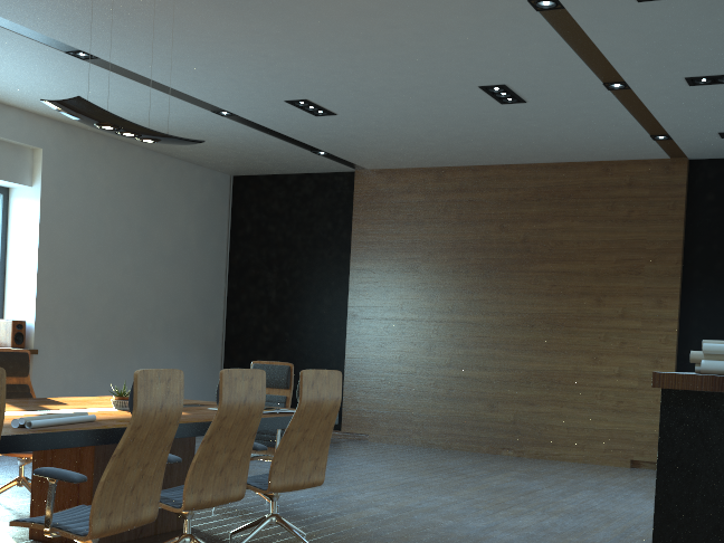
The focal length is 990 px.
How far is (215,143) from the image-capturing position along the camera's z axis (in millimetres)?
12576

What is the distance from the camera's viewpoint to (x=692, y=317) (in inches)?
459

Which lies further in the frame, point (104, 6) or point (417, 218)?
point (417, 218)

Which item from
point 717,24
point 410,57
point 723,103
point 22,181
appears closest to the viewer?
point 717,24

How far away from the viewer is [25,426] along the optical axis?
15.5 ft

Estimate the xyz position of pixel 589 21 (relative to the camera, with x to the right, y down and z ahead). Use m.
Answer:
(1.65, -1.80, 7.37)

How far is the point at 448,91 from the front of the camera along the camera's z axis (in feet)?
31.1

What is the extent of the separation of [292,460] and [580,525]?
2.73 meters

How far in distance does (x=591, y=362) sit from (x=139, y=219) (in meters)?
6.07

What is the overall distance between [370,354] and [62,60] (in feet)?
19.4

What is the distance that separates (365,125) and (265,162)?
2897 mm

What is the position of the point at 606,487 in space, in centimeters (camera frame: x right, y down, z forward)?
(245, 216, 974)

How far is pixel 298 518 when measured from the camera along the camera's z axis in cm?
705

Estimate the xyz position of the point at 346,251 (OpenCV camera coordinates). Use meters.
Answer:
(-0.21, -0.26, 13.89)

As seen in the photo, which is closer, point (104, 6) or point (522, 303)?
point (104, 6)

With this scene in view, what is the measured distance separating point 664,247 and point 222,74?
5655 millimetres

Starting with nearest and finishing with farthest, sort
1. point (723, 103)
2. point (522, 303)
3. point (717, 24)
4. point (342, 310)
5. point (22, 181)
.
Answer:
1. point (717, 24)
2. point (723, 103)
3. point (22, 181)
4. point (522, 303)
5. point (342, 310)

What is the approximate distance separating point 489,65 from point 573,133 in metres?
2.63

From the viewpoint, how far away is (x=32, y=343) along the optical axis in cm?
1142

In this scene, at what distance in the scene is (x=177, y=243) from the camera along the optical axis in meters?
13.8

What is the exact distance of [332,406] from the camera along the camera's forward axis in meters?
5.96

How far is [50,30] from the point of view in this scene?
8.35m

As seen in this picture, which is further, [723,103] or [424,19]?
[723,103]
